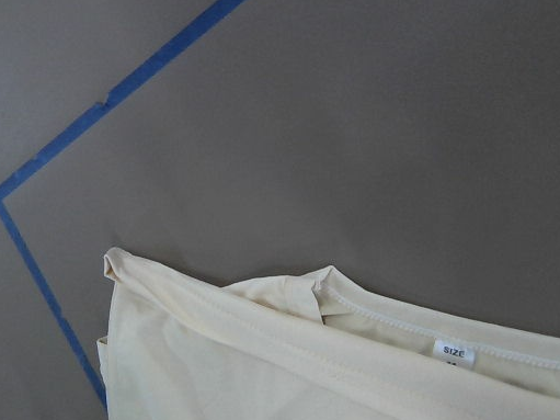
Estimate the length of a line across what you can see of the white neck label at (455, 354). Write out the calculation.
True span ≈ 2.1 cm
Endpoints: (433, 348), (473, 360)
Span in pixels = √((473 − 433)² + (360 − 348)²) = 42 px
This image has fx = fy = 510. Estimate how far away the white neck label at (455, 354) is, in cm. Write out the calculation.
Depth = focal length × true span ÷ span in pixels = 510 × 2.1 ÷ 42 = 25.5 cm
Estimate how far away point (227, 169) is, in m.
0.298
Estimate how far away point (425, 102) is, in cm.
25.0
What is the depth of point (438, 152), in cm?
25.3
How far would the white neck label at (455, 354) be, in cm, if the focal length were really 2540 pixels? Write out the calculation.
Depth = focal length × true span ÷ span in pixels = 2540 × 2.1 ÷ 42 = 127.0 cm
